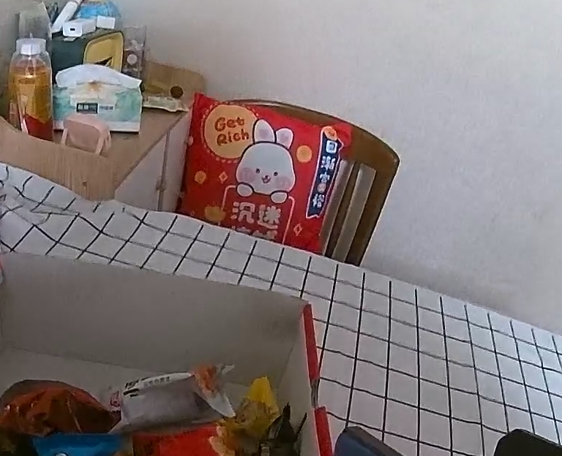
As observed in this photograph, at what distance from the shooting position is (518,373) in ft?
2.071

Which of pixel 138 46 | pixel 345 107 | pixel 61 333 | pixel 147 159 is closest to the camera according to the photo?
pixel 61 333

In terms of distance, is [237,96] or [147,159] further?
[237,96]

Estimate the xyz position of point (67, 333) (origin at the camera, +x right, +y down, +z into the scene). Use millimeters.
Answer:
(-192, 95, 462)

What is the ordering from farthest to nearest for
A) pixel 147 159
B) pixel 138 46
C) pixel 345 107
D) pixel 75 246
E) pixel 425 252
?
1. pixel 425 252
2. pixel 345 107
3. pixel 138 46
4. pixel 147 159
5. pixel 75 246

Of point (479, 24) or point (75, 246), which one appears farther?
point (479, 24)

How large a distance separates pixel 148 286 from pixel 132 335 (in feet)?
0.172

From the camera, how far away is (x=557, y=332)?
1457 millimetres

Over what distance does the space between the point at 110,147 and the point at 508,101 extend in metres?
0.912

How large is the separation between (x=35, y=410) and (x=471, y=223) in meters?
1.218

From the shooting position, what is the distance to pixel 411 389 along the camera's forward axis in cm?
55.8

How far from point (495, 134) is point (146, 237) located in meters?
0.922

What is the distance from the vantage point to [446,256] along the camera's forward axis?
139.9 cm

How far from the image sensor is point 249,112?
1175mm

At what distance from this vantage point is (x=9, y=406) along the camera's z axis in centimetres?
33.0

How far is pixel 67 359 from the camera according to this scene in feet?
1.545

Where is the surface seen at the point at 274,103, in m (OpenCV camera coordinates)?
(-0.009, -0.290, 1.259)

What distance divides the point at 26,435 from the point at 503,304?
1371mm

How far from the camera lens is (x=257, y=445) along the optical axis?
392 mm

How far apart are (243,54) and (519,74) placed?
651mm

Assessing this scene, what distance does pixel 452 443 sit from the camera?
50.3cm

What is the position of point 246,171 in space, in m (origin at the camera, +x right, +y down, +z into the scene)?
(-0.071, -0.122, 1.176)

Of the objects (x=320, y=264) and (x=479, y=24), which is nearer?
(x=320, y=264)
